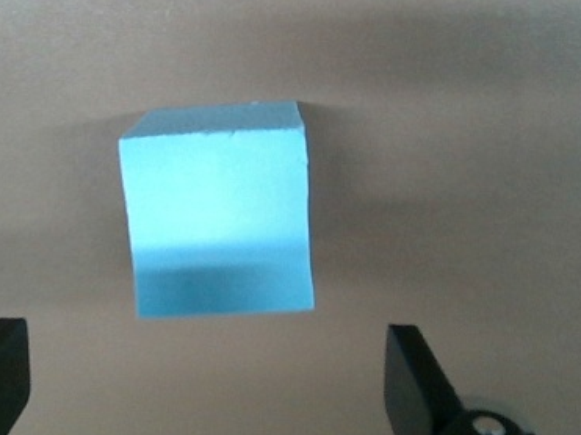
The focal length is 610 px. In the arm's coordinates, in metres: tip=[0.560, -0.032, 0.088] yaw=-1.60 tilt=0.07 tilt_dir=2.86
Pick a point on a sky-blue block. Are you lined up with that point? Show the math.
Sky-blue block: pixel (215, 174)
Where the gripper would land: (216, 305)
Gap right in the picture: about 0.001 m
Gap up in the picture: about 0.044 m
Picture right, in the arm's axes = (cos(yaw), sin(yaw)) = (cos(-1.60), sin(-1.60)) = (-0.029, -1.000)
Picture up, in the arm's axes = (-sin(yaw), cos(yaw)) = (1.000, -0.029)
Move = gap right * picture right + gap up * picture up = 0.001 * (-0.029, -1.000) + 0.044 * (1.000, -0.029) = (0.044, -0.002) m
Target = tip + move = (0.560, -0.032) + (0.044, -0.002) = (0.604, -0.034) m
Length of the move = sqrt(0.044^2 + (-0.002)^2) = 0.044 m
Lined up (within 0.02 m)? 0.044 >= 0.02, so no
